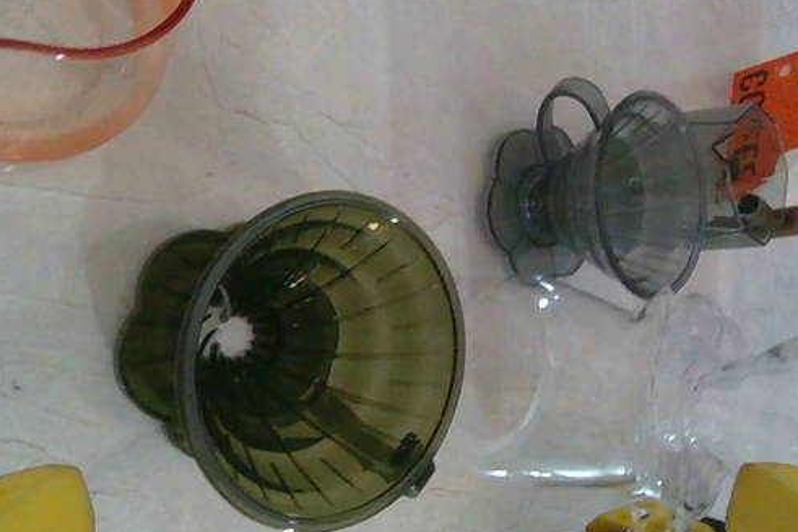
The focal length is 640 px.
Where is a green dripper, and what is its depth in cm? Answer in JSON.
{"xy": [319, 360], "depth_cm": 25.5}
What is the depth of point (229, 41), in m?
0.265
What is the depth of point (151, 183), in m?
0.244
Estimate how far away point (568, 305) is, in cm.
40.2
